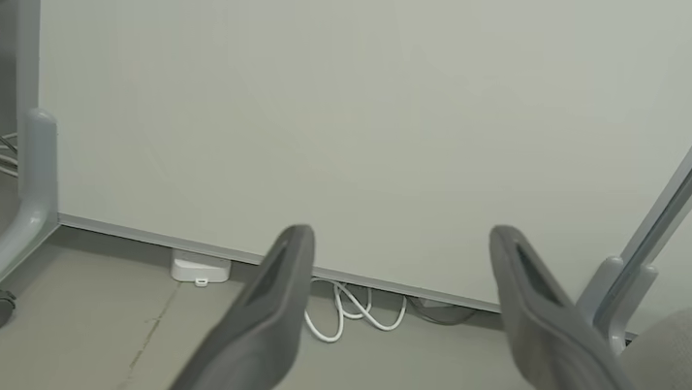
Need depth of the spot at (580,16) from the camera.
About 24.3 inches
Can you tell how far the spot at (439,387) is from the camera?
About 30.2 inches
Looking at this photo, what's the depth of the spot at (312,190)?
About 30.1 inches
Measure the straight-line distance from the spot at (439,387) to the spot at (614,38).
About 23.9 inches
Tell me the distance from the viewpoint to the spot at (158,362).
About 27.4 inches
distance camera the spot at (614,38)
About 24.8 inches
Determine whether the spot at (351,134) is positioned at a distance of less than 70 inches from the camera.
Yes
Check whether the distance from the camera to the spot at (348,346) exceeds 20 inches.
Yes
